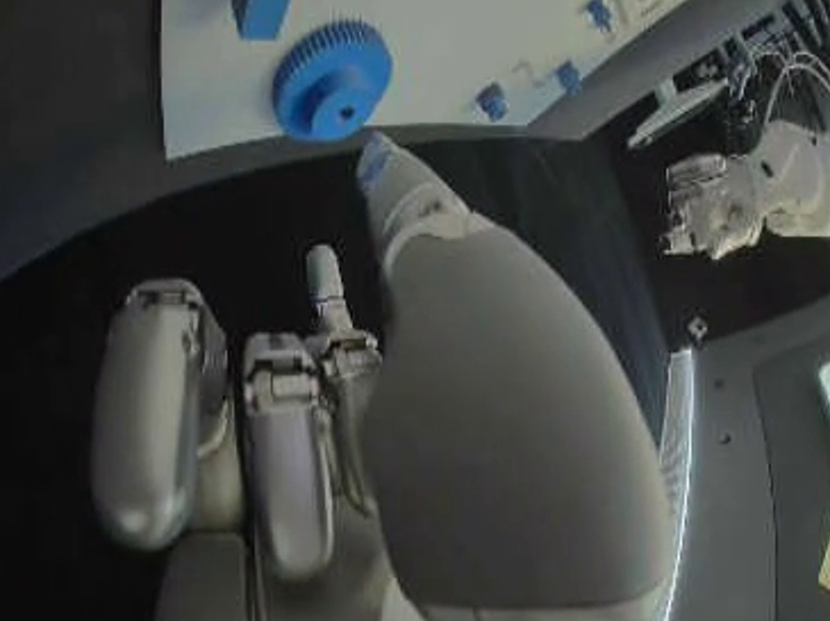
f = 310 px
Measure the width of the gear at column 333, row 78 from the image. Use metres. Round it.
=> Approx. 0.06 m.
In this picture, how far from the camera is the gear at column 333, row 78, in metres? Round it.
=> Approx. 0.12 m.
